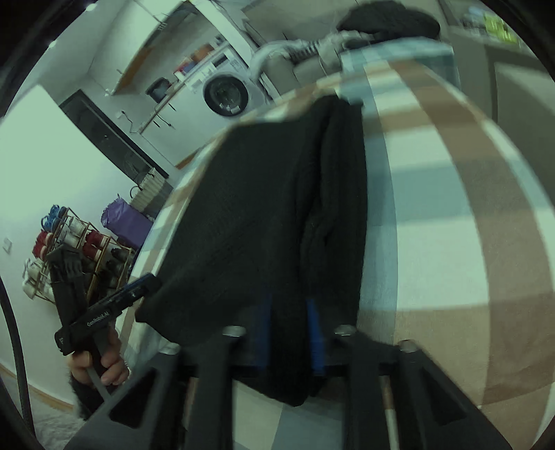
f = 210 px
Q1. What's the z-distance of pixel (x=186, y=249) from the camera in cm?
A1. 25.9

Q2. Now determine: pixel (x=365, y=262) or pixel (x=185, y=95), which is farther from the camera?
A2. pixel (x=185, y=95)

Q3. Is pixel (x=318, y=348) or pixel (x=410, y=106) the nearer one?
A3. pixel (x=318, y=348)

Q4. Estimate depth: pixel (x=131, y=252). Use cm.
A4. 142.0

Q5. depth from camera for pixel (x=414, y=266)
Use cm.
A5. 12.7

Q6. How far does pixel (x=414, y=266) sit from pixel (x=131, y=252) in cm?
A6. 188.9

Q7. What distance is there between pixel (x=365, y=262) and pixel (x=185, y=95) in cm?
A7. 251.4

